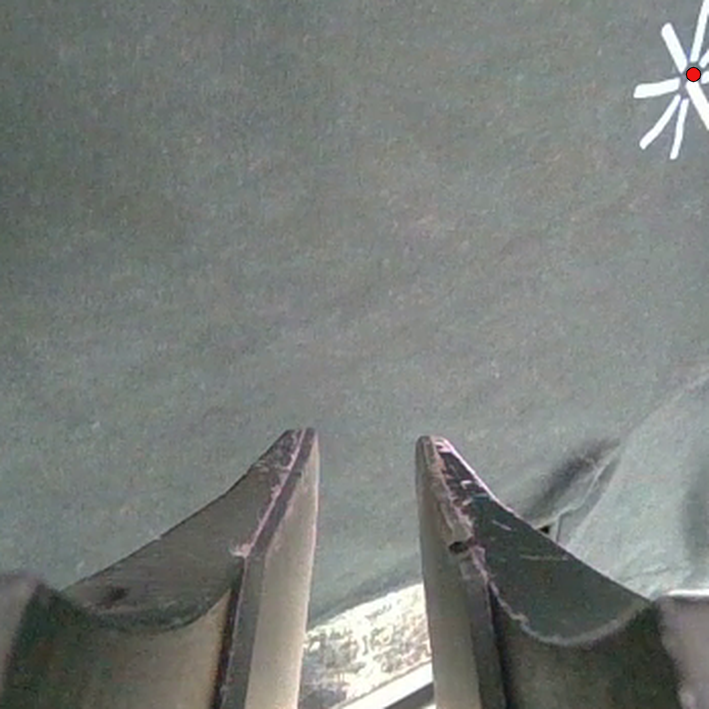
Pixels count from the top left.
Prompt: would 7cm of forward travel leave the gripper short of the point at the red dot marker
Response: yes

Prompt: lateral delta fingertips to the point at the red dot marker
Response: right: 10.6cm

